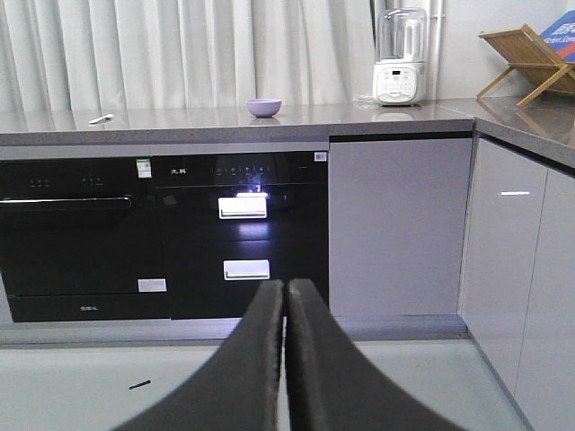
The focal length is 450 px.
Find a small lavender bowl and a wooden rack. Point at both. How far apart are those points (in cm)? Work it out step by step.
Small lavender bowl: at (265, 107), depth: about 155.2 cm
Wooden rack: at (526, 58), depth: about 165.8 cm
Offset across the image: about 97.9 cm
Depth offset = 165.8 - 155.2 = 10.6 cm
Total distance = sqrt(offset across the image^2 + depth offset^2) = sqrt(97.9^2 + 10.6^2) = 98.5 cm
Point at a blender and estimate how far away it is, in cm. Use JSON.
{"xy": [400, 58], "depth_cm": 178.2}
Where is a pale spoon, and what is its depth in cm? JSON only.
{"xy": [101, 119], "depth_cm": 166.7}
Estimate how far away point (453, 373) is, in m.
1.48
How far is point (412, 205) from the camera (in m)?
1.50
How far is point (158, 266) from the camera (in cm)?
159.5
